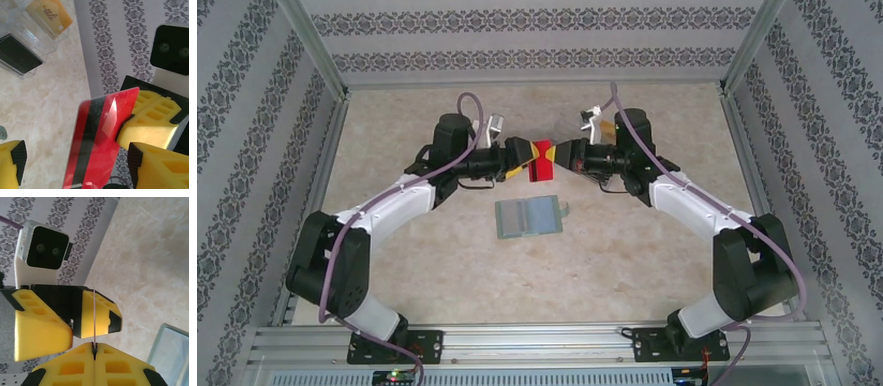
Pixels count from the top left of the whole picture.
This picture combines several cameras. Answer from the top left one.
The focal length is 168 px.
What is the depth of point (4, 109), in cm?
29.5
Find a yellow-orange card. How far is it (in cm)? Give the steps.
Position in the image: (54, 9)
Edge pixels: (37, 24), (61, 4)
Apparent span = √((61 − 37)² + (24 − 4)²) = 31 px
Real span ≈ 5.5 cm
Distance = focal length × real span ÷ apparent span = 168 × 5.5 ÷ 31 = 29.8 cm
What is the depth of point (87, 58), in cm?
72.0
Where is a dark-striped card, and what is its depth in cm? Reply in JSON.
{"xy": [89, 138], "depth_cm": 9.0}
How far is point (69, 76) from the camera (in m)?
0.534
